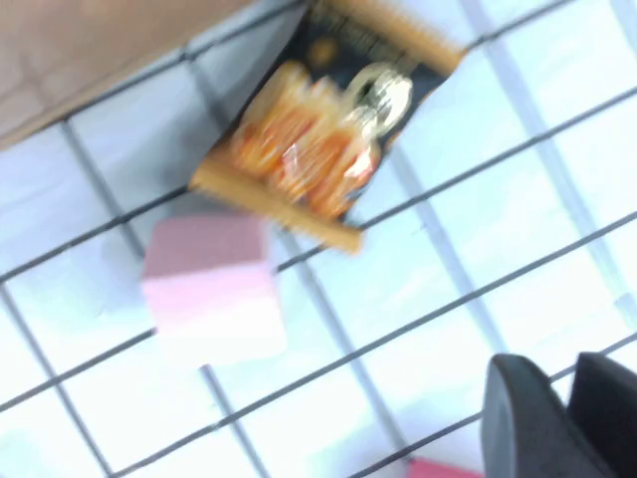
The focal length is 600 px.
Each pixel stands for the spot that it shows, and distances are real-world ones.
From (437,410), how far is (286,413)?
0.055 metres

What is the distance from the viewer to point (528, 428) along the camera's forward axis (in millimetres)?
84

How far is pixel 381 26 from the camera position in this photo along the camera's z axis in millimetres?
194

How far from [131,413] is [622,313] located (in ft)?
0.590

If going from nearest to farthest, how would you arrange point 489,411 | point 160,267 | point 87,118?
point 489,411 → point 160,267 → point 87,118

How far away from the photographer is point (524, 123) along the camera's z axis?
0.215 m

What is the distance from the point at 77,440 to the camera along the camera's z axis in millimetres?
218

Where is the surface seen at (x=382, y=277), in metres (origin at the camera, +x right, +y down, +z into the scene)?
(0.024, 0.011, 0.216)

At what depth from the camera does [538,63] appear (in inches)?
8.43

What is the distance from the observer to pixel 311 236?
21.5cm

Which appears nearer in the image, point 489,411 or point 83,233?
point 489,411

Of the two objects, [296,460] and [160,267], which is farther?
[296,460]

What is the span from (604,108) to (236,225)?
0.448ft

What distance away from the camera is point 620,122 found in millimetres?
215

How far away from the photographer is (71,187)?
214 millimetres

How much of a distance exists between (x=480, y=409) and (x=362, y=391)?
43mm

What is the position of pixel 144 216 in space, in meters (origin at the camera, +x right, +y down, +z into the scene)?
(-0.060, -0.011, 0.214)

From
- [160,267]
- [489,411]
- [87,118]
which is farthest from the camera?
[87,118]

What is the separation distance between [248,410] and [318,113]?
109 millimetres

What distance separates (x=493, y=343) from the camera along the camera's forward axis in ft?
0.713

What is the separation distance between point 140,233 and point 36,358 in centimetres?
5.8

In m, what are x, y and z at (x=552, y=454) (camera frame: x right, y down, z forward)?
(0.030, 0.027, 0.077)

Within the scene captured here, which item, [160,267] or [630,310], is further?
[630,310]
